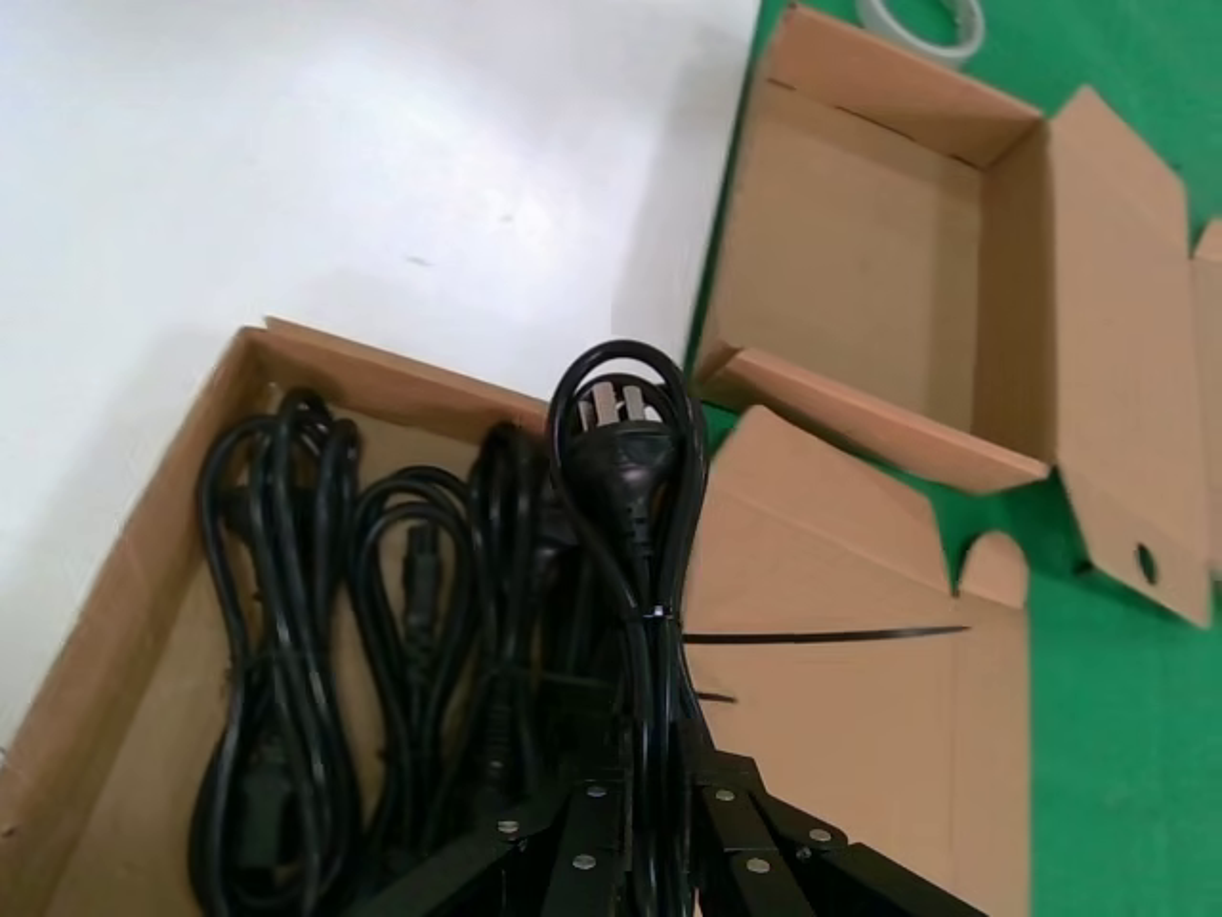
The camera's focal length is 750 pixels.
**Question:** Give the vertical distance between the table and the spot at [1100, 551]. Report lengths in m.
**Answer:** 0.037 m

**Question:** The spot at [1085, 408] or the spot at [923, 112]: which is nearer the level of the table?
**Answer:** the spot at [923, 112]

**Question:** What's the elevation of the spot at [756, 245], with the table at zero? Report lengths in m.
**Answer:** 0.000 m

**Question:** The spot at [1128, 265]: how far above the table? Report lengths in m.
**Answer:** 0.028 m

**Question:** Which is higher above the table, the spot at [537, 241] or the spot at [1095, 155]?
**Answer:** the spot at [1095, 155]

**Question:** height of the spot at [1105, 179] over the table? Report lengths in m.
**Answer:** 0.036 m

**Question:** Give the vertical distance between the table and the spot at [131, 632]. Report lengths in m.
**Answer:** 0.030 m

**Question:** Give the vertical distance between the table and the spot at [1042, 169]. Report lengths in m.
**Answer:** 0.045 m

